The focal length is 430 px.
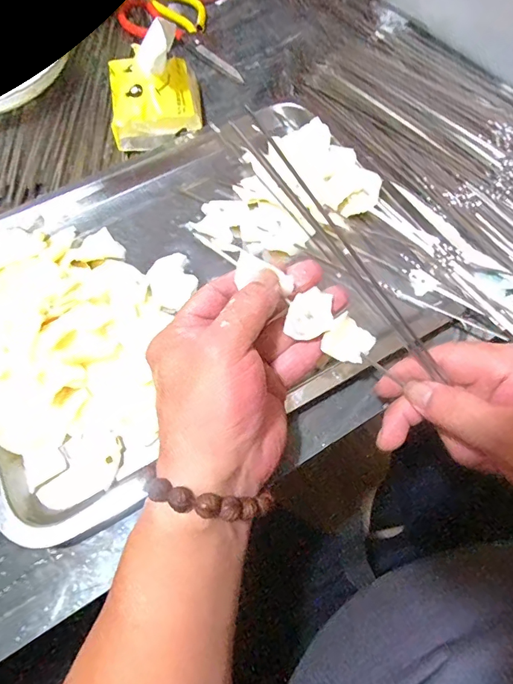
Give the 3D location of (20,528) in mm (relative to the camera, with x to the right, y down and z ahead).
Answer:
(-153, 121, 276)

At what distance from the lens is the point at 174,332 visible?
0.839 feet

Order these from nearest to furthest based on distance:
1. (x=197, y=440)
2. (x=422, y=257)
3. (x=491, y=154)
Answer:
(x=197, y=440) < (x=422, y=257) < (x=491, y=154)

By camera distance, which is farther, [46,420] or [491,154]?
[491,154]

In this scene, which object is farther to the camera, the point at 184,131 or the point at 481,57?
the point at 481,57

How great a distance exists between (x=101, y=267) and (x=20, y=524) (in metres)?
0.201

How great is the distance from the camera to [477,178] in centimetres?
38.7

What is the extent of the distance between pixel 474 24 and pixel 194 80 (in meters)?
0.310

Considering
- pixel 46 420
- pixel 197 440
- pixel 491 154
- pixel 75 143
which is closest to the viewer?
pixel 197 440

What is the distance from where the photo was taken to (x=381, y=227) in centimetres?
36.0

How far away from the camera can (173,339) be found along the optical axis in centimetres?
25.0

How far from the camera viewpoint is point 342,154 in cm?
39.0

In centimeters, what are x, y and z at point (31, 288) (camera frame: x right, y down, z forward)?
(-18.2, -4.4, 34.6)

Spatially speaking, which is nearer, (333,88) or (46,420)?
(46,420)

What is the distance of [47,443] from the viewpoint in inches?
11.88

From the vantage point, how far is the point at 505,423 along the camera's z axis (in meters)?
0.231

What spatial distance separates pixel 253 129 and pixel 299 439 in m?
0.300

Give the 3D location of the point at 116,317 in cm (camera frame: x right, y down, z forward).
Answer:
(-10.8, -1.9, 33.1)

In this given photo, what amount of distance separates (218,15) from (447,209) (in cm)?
39.9

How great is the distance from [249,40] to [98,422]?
0.478m

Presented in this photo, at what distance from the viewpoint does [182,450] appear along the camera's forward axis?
8.65 inches

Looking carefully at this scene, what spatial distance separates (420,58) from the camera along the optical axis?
48.1 cm

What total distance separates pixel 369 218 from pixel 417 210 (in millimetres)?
44
